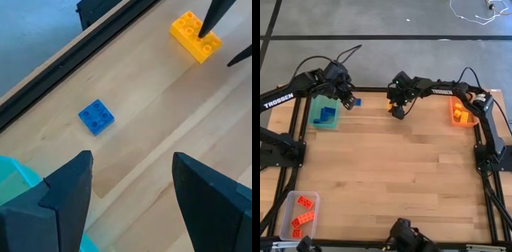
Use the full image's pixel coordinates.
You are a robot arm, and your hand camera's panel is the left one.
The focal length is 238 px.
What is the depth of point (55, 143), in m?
0.304
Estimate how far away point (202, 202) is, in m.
0.078
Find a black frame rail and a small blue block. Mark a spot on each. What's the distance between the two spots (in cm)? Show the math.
Black frame rail: pixel (20, 111), depth ≈ 30.8 cm
Small blue block: pixel (97, 116), depth ≈ 29.1 cm
Difference across the image ≈ 10.1 cm
Depth difference = 30.8 − 29.1 = 1.7 cm
Distance = √(difference across the image² + depth difference²) = √(10.1² + 1.7²) = 10.2 cm
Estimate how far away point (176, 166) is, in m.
0.101
